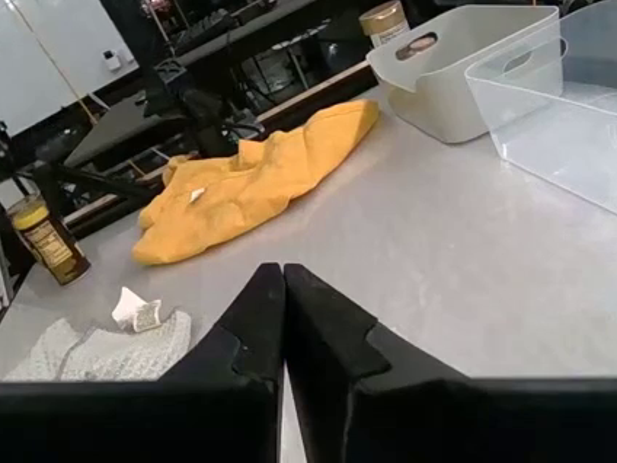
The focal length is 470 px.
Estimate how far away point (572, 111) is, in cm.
29.7
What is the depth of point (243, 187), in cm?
58.2
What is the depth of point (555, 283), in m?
0.283
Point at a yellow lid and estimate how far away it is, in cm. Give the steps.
Position in the image: (383, 18)
Endpoints: (362, 27), (402, 9)
Size in the image = √((402 - 362)² + (27 - 9)²) = 44 px
Actual size ≈ 5.9 cm
Depth = focal length · actual size / size in the image = 470 · 5.9 / 44 = 63.0 cm
